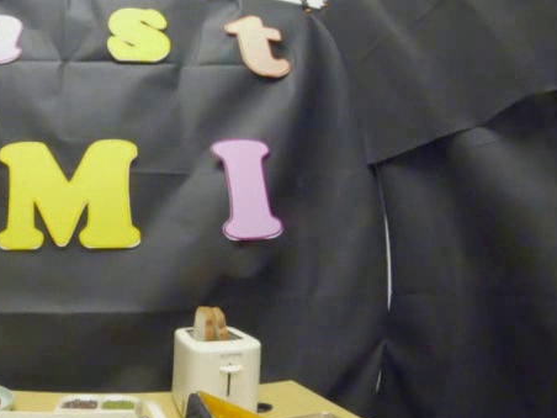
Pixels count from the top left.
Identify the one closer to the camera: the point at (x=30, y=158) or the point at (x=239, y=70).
the point at (x=30, y=158)
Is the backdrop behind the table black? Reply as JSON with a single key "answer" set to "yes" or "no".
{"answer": "yes"}
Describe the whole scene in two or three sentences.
A white toaster with bread in it stands on a light-coloured table, near a white tray with compartments. Behind it hangs a black backdrop with large colourful letters on it, including a yellow M and a pinkish-purple I.
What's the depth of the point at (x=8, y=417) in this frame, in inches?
13.8 in
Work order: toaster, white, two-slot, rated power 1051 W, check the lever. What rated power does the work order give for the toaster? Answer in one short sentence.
The rated power is 1051 W.
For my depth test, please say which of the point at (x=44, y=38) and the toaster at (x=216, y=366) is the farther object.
the point at (x=44, y=38)
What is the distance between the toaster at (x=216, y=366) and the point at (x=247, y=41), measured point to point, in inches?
43.0 in
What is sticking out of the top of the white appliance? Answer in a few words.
Slices of bread
